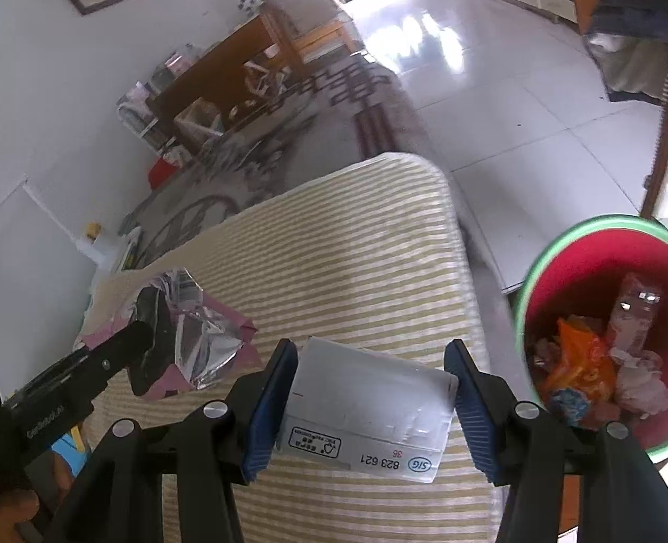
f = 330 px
**Question:** Give a pixel on a flattened white carton, and its distance along the optical axis in centimeters.
**Answer:** (x=369, y=419), 9 cm

**Question:** Estimate the camera's range to pixel (x=334, y=499). Answer in a sentence.
**Answer:** Pixel (x=334, y=499) lies at roughly 20 cm from the camera.

